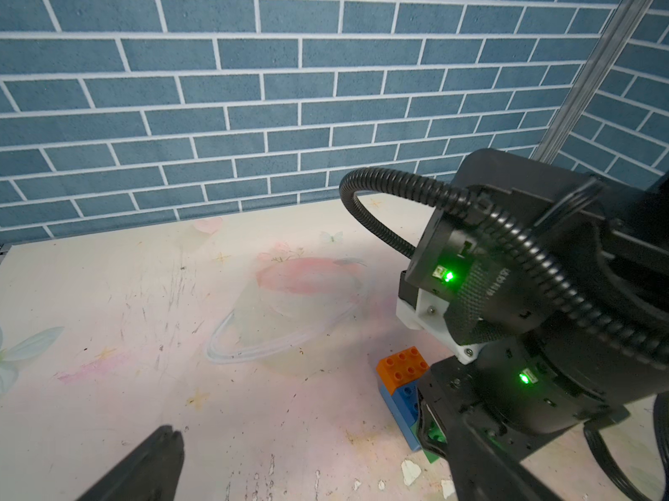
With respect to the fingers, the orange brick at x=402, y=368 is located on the right.
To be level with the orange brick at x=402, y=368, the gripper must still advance 0.15 m.
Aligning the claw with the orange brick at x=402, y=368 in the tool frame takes 0.09 m right and 0.13 m down.
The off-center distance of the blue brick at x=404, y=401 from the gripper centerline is 0.09 m right.
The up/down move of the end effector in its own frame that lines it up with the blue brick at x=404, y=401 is 0.14 m down.
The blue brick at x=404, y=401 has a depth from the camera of 0.27 m.
